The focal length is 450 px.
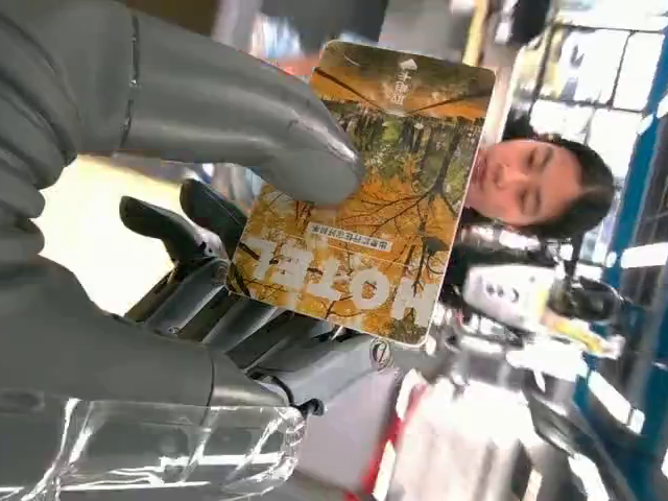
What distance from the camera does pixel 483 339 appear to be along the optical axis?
2.069 meters

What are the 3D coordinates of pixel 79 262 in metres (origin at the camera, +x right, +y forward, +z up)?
(-0.261, 0.473, -0.012)

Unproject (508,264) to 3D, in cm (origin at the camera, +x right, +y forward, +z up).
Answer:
(74.7, 189.6, -6.0)

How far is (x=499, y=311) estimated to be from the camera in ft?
6.231

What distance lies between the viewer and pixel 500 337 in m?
2.038

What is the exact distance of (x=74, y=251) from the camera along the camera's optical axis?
0.465m

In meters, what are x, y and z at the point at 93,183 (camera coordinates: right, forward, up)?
(-0.243, 0.465, 0.068)

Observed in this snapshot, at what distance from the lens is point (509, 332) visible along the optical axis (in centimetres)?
200.8

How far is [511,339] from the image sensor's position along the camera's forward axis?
2020mm

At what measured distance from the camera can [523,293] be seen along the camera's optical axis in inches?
72.63

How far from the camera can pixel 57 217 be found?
17.22 inches

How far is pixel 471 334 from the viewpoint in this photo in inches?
82.17
